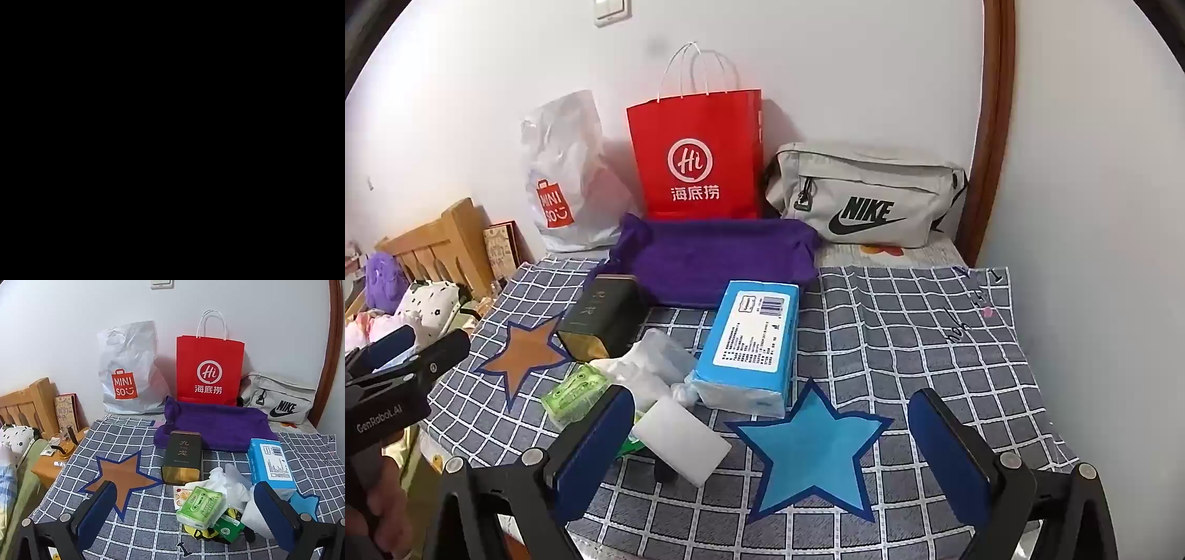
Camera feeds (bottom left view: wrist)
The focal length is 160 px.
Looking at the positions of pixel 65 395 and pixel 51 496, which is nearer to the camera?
pixel 51 496

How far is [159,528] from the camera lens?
0.826ft

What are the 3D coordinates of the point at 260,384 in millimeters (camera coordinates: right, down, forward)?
(323, -140, 537)

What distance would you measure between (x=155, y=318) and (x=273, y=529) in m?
0.690

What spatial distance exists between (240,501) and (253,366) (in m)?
0.568

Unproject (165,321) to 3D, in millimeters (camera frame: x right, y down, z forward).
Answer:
(-34, -392, 559)

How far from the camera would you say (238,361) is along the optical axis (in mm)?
499

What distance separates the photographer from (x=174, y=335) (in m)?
0.588

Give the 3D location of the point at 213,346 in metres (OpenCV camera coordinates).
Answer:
(0.127, -0.244, 0.487)

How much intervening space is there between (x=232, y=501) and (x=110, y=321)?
751 mm

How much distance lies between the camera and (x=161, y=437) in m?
0.431

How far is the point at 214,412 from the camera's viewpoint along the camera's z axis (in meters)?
0.583

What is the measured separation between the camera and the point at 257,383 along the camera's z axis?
54.1cm

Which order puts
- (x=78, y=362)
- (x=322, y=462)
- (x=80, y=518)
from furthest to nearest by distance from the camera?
(x=78, y=362), (x=322, y=462), (x=80, y=518)

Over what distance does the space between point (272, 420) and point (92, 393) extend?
83.8cm

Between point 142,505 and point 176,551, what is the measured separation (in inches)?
4.48

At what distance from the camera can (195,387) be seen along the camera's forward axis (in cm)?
57.3

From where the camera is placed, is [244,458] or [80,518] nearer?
[80,518]

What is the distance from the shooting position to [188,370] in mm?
545

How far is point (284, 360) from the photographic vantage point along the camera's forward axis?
0.566m

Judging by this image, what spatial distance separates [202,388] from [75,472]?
1.574 feet

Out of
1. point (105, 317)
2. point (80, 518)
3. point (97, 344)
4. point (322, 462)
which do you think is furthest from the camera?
point (97, 344)
